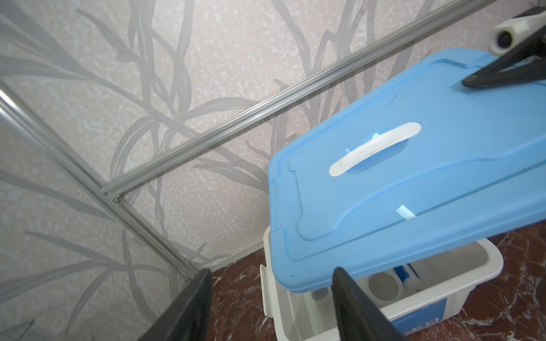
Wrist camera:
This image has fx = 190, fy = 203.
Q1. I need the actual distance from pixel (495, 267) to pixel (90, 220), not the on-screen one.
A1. Straight line: 29 inches.

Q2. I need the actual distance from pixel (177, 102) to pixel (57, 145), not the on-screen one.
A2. Straight line: 11 inches.

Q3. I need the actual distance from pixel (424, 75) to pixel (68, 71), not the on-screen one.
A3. Straight line: 26 inches.

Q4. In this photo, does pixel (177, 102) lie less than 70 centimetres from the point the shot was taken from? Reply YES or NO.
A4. YES

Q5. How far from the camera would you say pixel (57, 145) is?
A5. Roughly 17 inches.

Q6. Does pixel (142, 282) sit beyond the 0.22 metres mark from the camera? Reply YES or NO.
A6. YES

